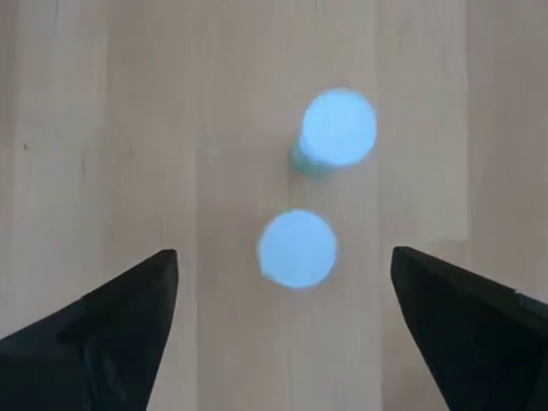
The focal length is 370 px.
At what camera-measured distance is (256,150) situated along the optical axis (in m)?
0.190

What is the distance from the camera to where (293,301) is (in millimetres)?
189

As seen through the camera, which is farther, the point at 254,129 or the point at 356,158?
the point at 254,129

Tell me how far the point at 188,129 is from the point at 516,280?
18.6cm

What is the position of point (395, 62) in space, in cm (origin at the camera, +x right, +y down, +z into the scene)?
(6.4, -7.5, 19.6)

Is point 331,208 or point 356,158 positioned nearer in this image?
point 356,158

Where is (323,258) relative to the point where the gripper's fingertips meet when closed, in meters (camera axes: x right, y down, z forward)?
(0.012, 0.000, 0.017)

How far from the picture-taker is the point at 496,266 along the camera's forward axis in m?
0.195

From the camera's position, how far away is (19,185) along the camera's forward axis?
18.2 centimetres

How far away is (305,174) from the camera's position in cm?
19.1

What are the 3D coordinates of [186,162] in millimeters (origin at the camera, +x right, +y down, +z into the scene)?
(-45, -22, 188)

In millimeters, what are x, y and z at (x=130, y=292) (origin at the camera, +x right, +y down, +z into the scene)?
(-30, 18, 74)

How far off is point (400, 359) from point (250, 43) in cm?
18.0

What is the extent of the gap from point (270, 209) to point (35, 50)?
148 millimetres

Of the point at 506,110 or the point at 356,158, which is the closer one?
the point at 356,158

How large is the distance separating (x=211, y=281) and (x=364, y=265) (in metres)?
0.078

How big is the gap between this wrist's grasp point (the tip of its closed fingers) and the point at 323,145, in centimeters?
4.5

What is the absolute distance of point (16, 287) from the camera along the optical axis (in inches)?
7.09

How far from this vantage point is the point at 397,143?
0.638 feet

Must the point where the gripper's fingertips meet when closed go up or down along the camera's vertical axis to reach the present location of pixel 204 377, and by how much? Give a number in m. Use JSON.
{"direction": "down", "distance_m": 0.069}

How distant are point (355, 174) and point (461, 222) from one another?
0.060m

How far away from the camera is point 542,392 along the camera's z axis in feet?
0.206

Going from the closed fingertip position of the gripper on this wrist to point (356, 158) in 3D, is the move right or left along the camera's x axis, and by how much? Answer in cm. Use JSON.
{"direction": "right", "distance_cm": 2.4}

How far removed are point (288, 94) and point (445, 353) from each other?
14.3 centimetres

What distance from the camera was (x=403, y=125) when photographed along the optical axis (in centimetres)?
19.5
